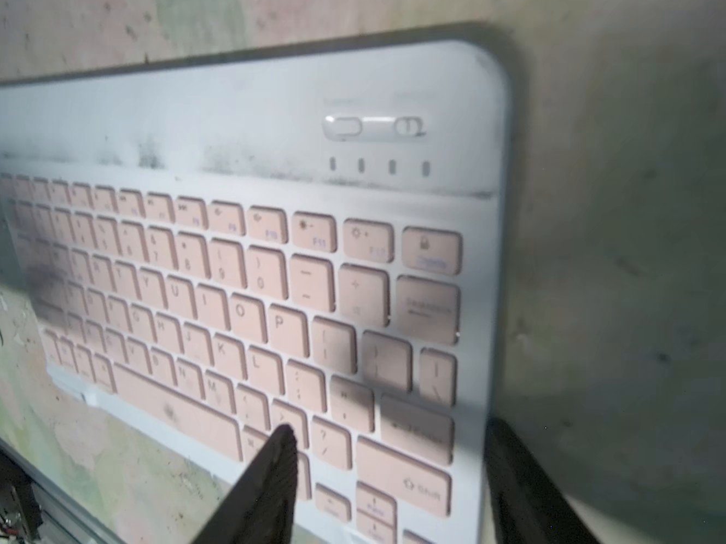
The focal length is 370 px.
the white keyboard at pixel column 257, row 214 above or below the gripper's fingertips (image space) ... above
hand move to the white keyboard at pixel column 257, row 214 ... 3.6 cm left, then 4.3 cm up, then 3.4 cm forward
